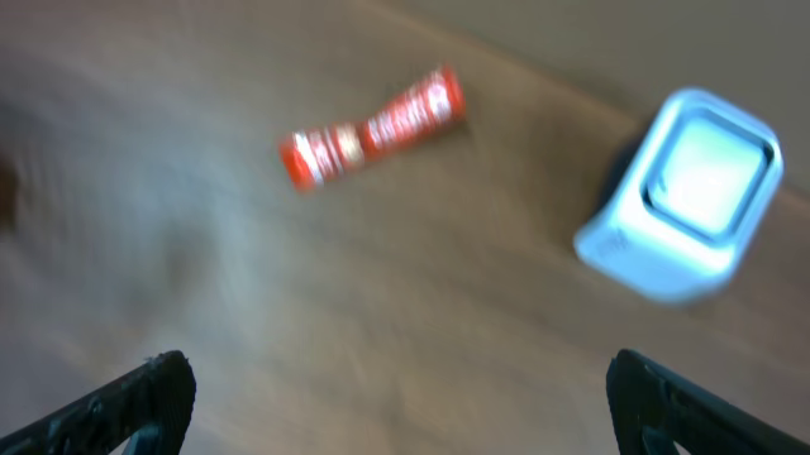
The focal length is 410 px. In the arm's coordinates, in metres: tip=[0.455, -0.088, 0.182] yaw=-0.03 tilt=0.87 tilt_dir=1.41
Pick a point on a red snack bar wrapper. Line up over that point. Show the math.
Red snack bar wrapper: at (330, 151)
Going straight down, the gripper lands at: (357, 391)
Offset right in the image ~ -0.030 m
Offset up in the image ~ 0.178 m
Image right, in the arm's axes = (cos(yaw), sin(yaw)) = (cos(-0.03), sin(-0.03)) = (1.000, -0.030)
Image up, in the arm's axes = (-sin(yaw), cos(yaw)) = (0.030, 1.000)
Move = offset right * image right + offset up * image up = -0.030 * (1.000, -0.030) + 0.178 * (0.030, 1.000) = (-0.025, 0.179) m
Target = tip + move = (0.455, -0.088) + (-0.025, 0.179) = (0.430, 0.091) m
Length of the move = sqrt((-0.025)**2 + 0.179**2) = 0.181 m
Lined up already (within 0.02 m)? 0.181 >= 0.02, so no
